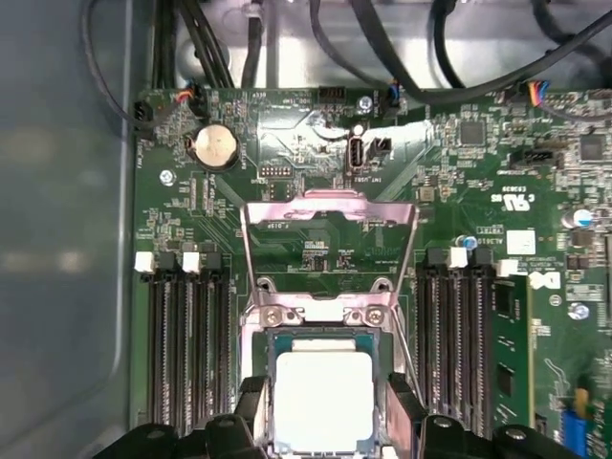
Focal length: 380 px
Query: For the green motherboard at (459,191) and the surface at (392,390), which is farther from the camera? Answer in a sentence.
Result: Depth comparison of the green motherboard at (459,191) and the surface at (392,390): the farther is the green motherboard at (459,191).
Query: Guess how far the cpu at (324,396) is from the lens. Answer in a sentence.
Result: The distance between the lens and the cpu at (324,396) is 16.7 cm.
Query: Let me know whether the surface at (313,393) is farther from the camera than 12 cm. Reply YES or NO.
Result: YES
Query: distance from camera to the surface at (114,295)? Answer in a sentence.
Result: Along the camera's viewing axis, the surface at (114,295) is 16.8 cm out.
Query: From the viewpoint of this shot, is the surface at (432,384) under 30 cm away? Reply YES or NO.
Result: YES
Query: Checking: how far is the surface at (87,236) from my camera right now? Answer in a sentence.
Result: The estimated depth of the surface at (87,236) from the camera is 14.7 cm.
